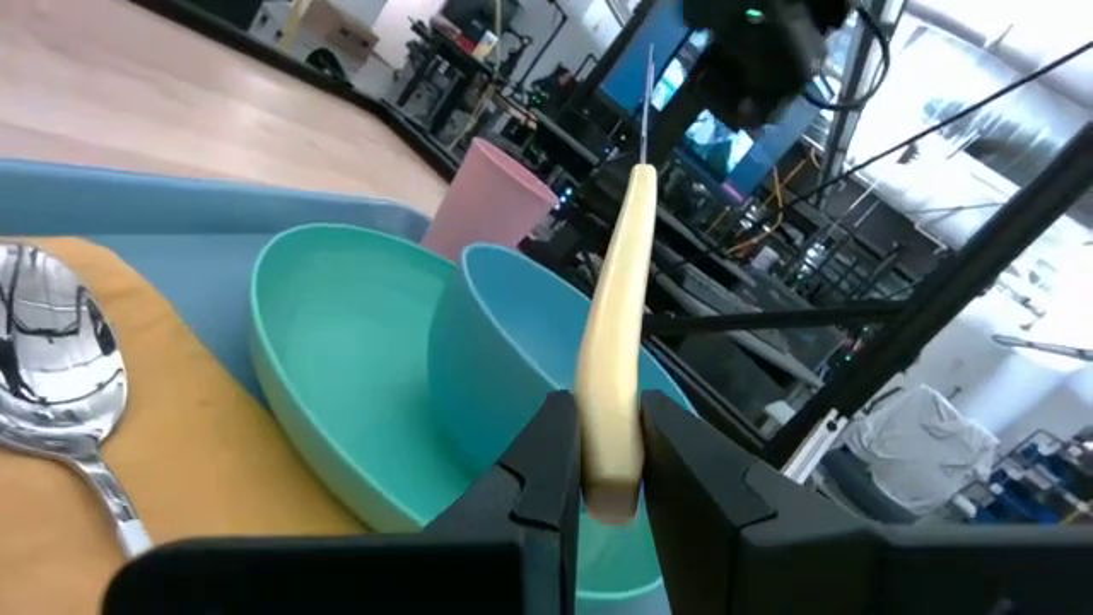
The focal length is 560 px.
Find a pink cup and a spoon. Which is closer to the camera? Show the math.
Pink cup: pixel (496, 195), depth ≈ 39.3 cm
Spoon: pixel (50, 376), depth ≈ 14.6 cm
Comparison: 14.6 < 39.3
Closer to the camera: spoon
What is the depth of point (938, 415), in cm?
277.4
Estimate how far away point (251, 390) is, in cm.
21.8
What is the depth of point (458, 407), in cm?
22.2
